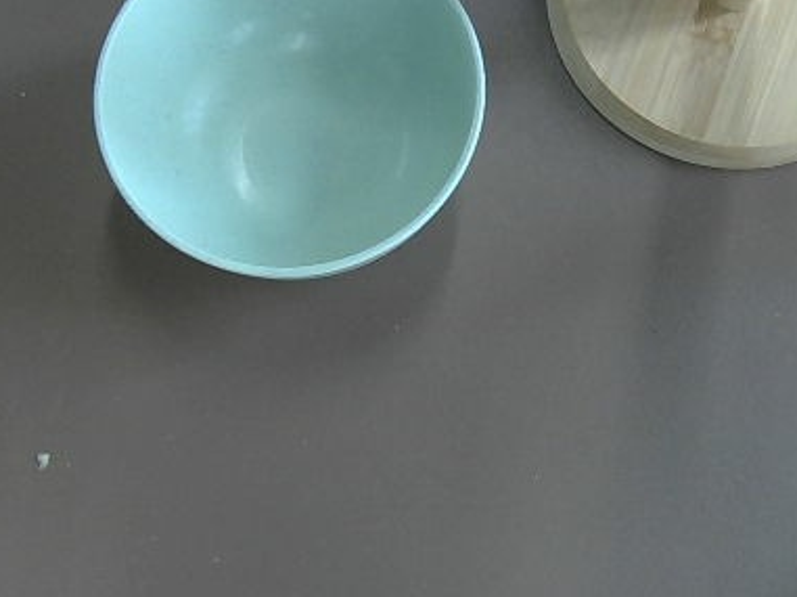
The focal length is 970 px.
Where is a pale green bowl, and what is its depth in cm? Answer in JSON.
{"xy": [291, 74], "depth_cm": 38.2}
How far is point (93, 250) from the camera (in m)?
0.379
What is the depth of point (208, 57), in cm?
36.8
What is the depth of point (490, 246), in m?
0.380
